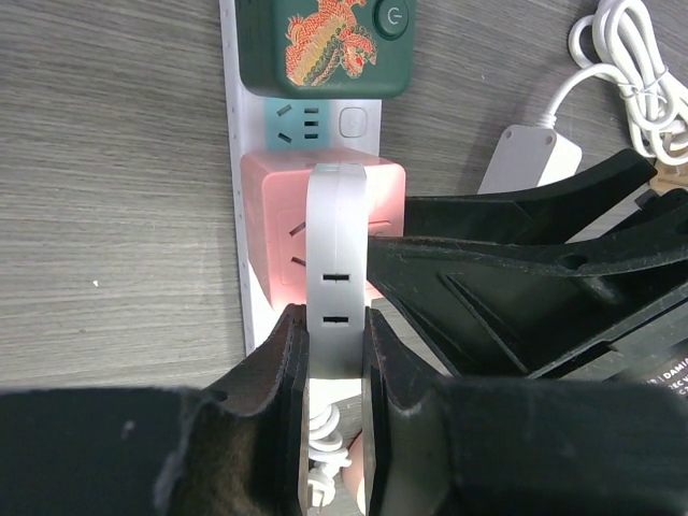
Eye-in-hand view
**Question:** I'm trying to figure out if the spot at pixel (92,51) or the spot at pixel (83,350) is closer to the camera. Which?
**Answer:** The spot at pixel (92,51).

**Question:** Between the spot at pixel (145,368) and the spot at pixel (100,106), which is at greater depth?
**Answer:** The spot at pixel (145,368).

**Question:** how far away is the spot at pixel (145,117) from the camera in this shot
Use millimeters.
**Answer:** About 206 mm.

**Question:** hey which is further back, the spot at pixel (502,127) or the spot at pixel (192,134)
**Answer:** The spot at pixel (502,127).

